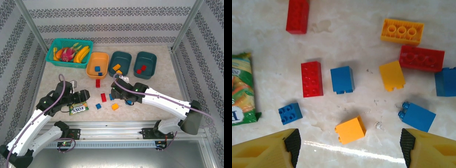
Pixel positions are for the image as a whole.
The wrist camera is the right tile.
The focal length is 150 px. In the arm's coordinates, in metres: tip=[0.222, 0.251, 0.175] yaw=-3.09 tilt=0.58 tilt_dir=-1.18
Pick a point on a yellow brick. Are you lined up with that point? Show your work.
Yellow brick: at (350, 129)
Going straight down, the gripper lands at: (370, 110)
Error right in the image ~ -0.030 m
Error up in the image ~ -0.027 m
Image right, in the arm's axes = (cos(yaw), sin(yaw)) = (cos(-3.09), sin(-3.09)) = (-0.999, -0.052)
Image up, in the arm's axes = (-sin(yaw), cos(yaw)) = (0.052, -0.999)
Move = error right * image right + error up * image up = -0.030 * (-0.999, -0.052) + (-0.027) * (0.052, -0.999) = (0.029, 0.029) m
Target = tip + move = (0.222, 0.251) + (0.029, 0.029) = (0.251, 0.280) m
Distance to move = sqrt(0.029**2 + 0.029**2) = 0.041 m
Lined up (within 0.02 m)? 0.041 >= 0.02, so no
